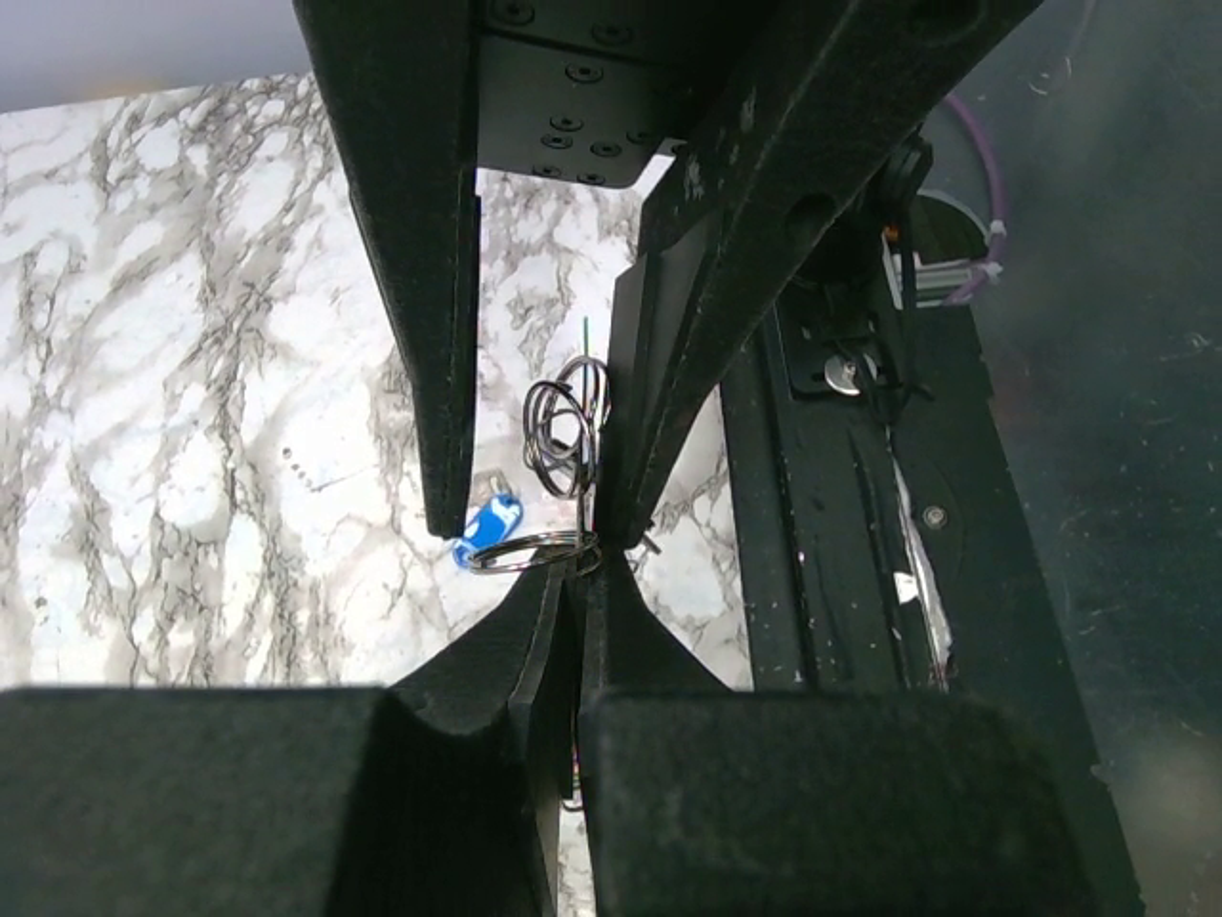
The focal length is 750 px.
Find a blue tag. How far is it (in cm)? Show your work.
Pixel: (499, 516)
Edge pixels: (454, 562), (517, 500)
Size in pixels = √((517 − 454)² + (562 − 500)²) = 88 px
Real size ≈ 5.0 cm
Depth = focal length × real size ÷ size in pixels = 750 × 5.0 ÷ 88 = 42.6 cm
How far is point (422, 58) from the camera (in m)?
0.084
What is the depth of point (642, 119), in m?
0.136
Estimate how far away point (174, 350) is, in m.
0.519
